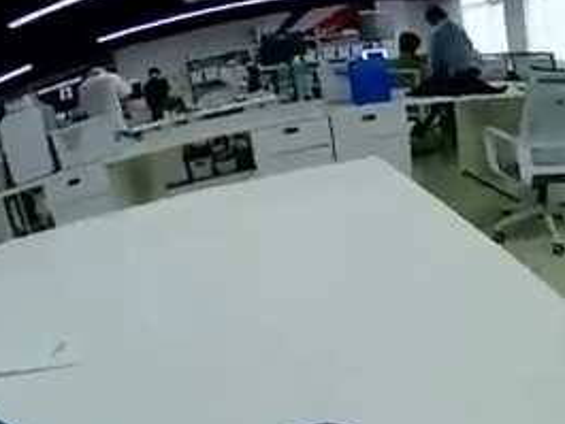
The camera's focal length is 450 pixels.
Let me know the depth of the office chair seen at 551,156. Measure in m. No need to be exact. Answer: The office chair seen at 551,156 sits about 1.9 m away.
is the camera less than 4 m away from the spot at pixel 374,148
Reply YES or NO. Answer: YES
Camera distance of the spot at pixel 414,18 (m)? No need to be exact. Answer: About 6.1 m from the camera.
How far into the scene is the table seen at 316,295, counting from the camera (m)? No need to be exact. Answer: Maybe 0.5 m.
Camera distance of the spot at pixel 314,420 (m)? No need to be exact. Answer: It's 0.3 m away.
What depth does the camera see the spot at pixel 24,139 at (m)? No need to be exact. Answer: Approximately 2.1 m.
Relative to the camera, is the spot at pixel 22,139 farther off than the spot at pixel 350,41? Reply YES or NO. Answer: NO
